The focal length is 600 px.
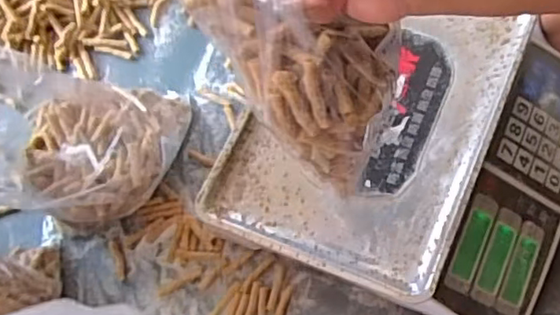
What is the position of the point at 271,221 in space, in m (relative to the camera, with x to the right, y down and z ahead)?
(-0.005, 0.062, 0.582)

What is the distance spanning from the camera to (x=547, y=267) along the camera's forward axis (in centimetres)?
58.7

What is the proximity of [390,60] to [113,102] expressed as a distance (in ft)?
1.268

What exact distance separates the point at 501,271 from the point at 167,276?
370 mm

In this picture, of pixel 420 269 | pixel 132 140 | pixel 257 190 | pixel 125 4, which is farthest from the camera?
pixel 125 4

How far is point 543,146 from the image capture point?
0.596 metres

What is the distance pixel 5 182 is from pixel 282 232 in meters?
0.394

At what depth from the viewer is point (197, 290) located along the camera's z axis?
0.694 metres

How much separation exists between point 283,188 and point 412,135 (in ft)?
0.447

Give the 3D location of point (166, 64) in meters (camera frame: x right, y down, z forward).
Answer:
(-0.135, -0.116, 0.808)

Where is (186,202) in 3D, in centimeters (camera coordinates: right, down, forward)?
(-10.2, 5.3, 73.0)

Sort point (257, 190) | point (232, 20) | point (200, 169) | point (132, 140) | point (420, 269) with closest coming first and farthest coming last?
point (232, 20) → point (420, 269) → point (257, 190) → point (132, 140) → point (200, 169)

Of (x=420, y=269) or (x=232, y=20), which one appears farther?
(x=420, y=269)

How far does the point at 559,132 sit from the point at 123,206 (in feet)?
1.530

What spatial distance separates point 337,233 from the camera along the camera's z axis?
0.562 meters

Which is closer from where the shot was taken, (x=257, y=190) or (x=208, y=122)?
(x=257, y=190)

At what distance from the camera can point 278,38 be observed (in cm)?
36.9

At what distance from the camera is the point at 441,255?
0.523 metres

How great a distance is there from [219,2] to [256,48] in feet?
0.107

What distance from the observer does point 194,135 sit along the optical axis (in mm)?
766

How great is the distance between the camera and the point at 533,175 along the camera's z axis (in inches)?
23.25

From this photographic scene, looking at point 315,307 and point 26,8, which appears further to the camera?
point 26,8

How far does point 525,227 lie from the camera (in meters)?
0.581
